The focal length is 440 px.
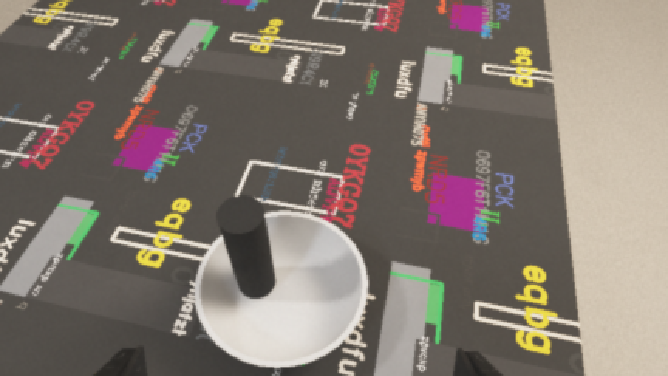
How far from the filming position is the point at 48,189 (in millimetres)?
319

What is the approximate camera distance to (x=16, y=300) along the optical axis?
26.1cm

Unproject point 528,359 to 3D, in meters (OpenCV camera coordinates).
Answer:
(0.109, 0.098, 0.251)

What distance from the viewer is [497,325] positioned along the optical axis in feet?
0.865

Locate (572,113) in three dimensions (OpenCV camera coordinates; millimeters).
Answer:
(803, -247, 1581)

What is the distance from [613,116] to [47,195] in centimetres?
171.9

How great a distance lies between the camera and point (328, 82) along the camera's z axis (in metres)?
0.406

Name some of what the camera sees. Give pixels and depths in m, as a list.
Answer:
- cylinder [248, 245]: 0.216 m
- bowl [297, 299]: 0.265 m

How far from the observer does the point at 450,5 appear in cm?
49.1

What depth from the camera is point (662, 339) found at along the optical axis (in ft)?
3.528

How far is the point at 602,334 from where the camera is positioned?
1.077 m

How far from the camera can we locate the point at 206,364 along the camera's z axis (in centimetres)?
24.2
